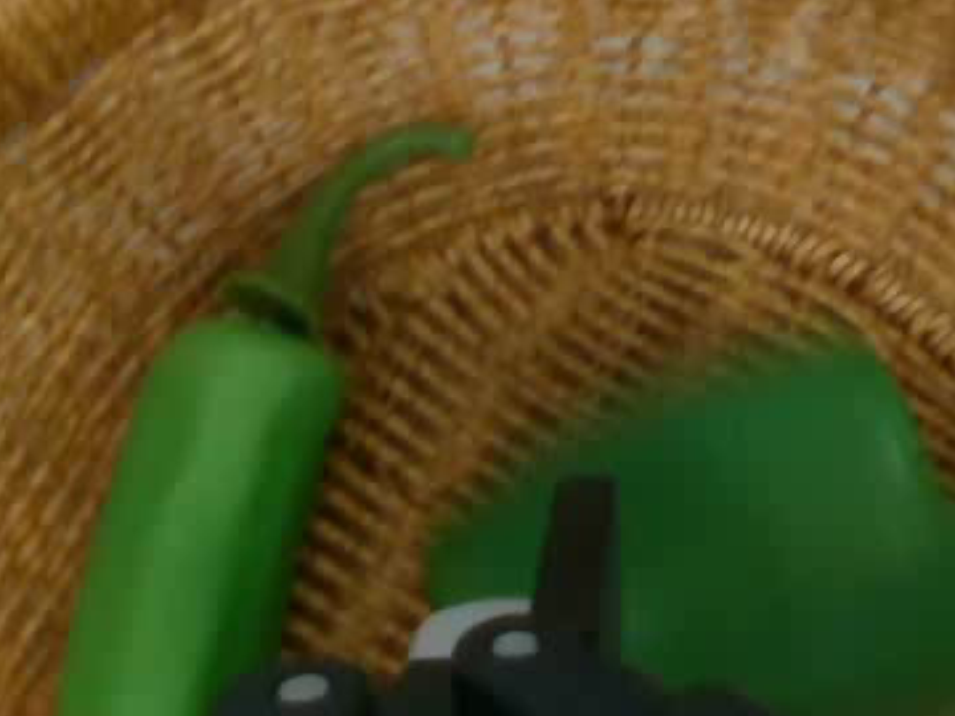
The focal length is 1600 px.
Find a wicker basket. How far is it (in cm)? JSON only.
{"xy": [791, 67], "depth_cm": 27.9}
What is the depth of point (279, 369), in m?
0.26
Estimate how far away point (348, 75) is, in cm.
27.3
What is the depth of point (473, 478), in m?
0.29
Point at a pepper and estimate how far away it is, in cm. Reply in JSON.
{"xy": [218, 468], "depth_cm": 25.7}
